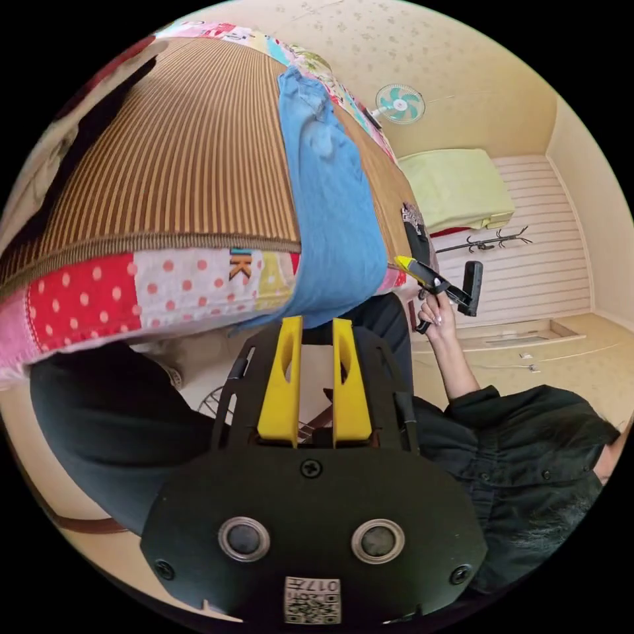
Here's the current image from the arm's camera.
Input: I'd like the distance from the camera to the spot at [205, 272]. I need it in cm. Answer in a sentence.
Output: From the viewpoint of this photo, the spot at [205, 272] is 14.2 centimeters away.
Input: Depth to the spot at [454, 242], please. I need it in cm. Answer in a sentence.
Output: The camera sees the spot at [454, 242] at a depth of 175.4 centimeters.
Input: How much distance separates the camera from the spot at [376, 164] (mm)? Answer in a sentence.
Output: From the viewpoint of this photo, the spot at [376, 164] is 596 millimeters away.
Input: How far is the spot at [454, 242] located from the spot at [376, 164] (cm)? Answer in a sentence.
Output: A straight line from the spot at [454, 242] to the spot at [376, 164] would be 181.2 centimeters long.
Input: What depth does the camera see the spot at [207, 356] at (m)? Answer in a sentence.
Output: Along the camera's viewing axis, the spot at [207, 356] is 0.704 meters out.
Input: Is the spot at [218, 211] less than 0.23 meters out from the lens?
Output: Yes
